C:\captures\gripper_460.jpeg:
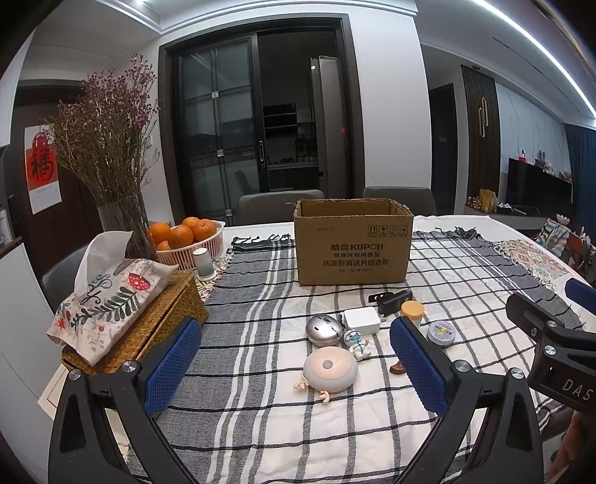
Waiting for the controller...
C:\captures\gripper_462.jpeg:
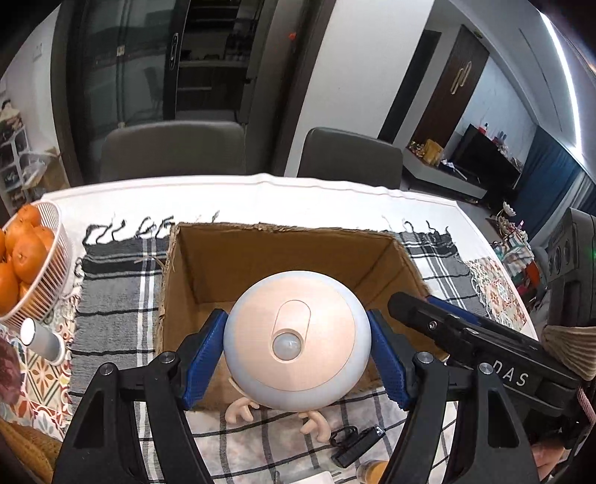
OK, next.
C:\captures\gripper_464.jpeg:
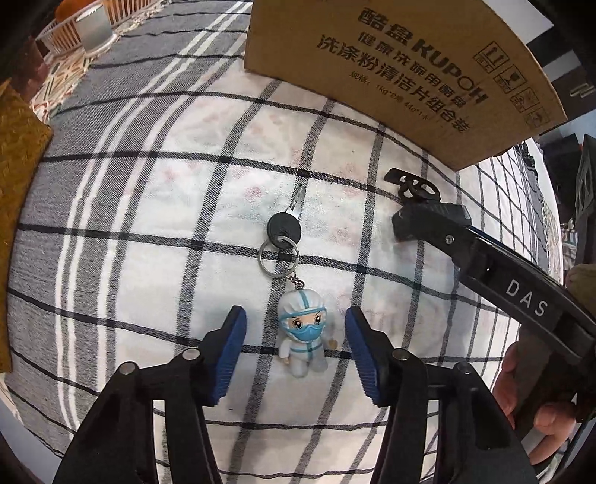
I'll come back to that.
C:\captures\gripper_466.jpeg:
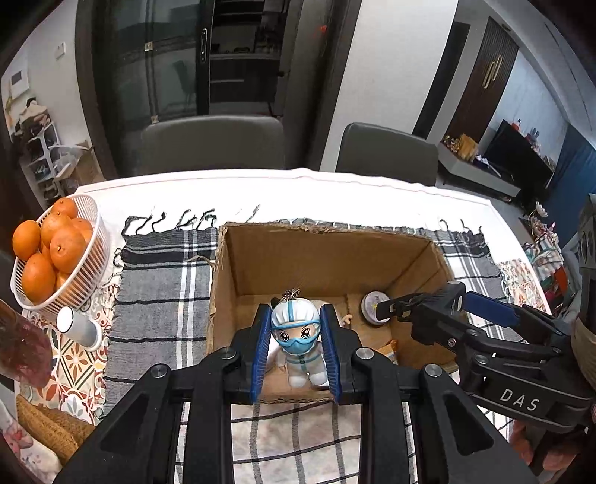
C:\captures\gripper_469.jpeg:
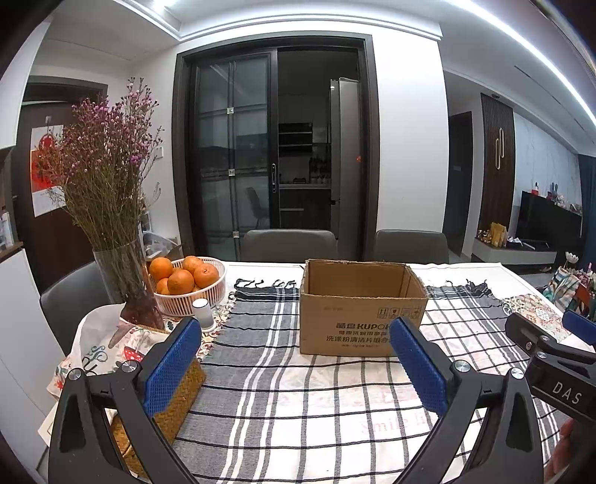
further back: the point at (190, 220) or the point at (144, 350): the point at (190, 220)
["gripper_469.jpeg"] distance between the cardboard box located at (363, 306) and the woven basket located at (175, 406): 34.7 centimetres
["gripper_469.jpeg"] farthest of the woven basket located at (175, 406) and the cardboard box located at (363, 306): the cardboard box
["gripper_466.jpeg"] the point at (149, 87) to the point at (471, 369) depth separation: 80.6 centimetres
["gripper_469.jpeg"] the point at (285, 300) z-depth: 62.6 centimetres
